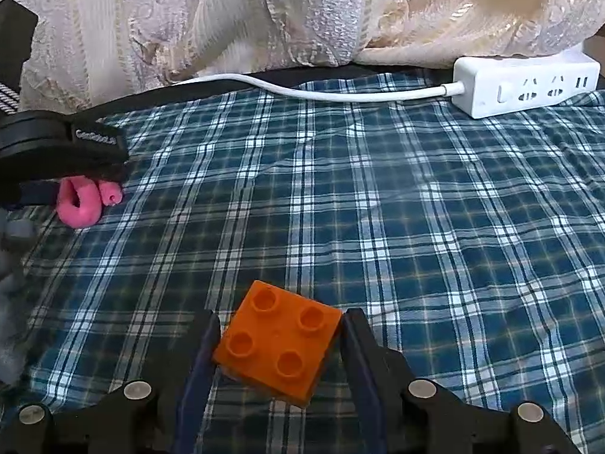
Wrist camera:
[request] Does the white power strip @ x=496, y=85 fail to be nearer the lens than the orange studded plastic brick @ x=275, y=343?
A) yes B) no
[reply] A)
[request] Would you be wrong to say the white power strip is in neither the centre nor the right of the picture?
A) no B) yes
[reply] B)
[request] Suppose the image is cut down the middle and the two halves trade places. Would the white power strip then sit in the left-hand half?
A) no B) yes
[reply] B)
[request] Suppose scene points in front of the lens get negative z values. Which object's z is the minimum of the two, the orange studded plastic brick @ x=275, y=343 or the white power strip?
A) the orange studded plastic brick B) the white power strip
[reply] B)
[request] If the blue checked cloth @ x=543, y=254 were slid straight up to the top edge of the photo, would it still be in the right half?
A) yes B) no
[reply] A)
